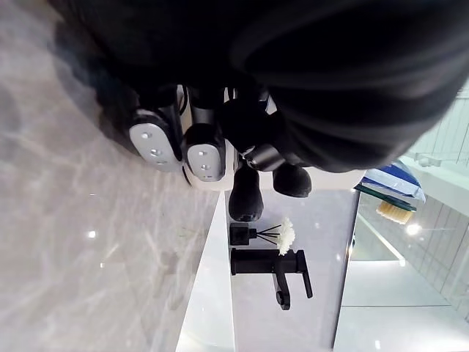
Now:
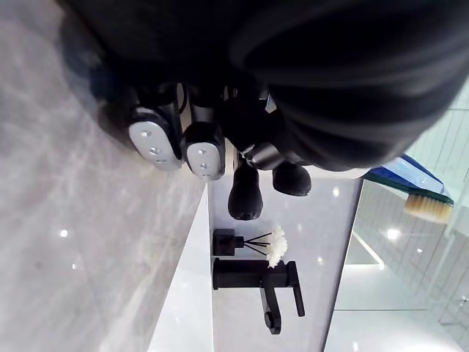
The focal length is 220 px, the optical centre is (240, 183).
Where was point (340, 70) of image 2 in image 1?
on the gripper
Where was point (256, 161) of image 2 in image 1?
on the gripper
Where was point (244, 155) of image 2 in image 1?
on the gripper
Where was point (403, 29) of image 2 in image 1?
on the gripper
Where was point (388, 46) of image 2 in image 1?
on the gripper
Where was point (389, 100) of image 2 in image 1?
on the gripper
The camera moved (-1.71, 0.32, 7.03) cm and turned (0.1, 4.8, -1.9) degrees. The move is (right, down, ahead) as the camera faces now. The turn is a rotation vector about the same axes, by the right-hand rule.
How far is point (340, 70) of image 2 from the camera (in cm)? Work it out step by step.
Match in image 1: it moves with the camera, so can't triangulate
Depth by eye ≈ 4.7 cm
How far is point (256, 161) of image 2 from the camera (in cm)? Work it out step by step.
Match in image 1: it moves with the camera, so can't triangulate
Depth by eye ≈ 9.9 cm
